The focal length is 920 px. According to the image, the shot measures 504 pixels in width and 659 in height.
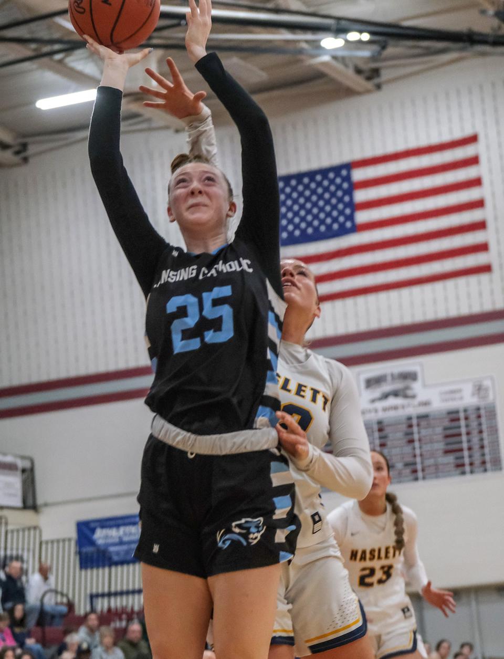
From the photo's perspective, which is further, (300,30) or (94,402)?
(94,402)

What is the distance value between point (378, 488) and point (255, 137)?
3.77 meters

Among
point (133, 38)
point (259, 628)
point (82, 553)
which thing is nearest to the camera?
point (259, 628)

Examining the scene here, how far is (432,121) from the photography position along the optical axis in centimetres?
1636

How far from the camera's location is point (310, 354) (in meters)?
4.41

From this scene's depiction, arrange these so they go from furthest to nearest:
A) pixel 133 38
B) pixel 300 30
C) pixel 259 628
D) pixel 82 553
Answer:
pixel 82 553, pixel 300 30, pixel 133 38, pixel 259 628

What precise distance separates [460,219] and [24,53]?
787cm

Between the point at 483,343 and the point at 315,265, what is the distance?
131 inches

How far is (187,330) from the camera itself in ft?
9.45

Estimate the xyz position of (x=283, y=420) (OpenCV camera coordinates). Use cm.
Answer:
(10, 30, 298)

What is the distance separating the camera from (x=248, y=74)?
659 inches

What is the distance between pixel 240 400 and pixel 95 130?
108 centimetres

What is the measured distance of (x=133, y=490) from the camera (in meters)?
17.4

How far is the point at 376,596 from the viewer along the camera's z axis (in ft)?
19.7

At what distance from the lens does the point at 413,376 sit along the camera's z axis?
1595 cm

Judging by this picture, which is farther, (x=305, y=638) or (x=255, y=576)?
(x=305, y=638)

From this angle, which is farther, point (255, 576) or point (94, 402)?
point (94, 402)

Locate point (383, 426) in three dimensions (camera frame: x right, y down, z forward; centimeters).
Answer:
(228, 168, 1590)

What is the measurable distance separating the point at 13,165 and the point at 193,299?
690 inches

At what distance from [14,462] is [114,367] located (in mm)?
2612

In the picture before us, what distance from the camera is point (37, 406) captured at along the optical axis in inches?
725

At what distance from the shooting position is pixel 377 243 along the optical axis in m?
16.5

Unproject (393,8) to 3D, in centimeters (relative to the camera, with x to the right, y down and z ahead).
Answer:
(237, -539, 1539)
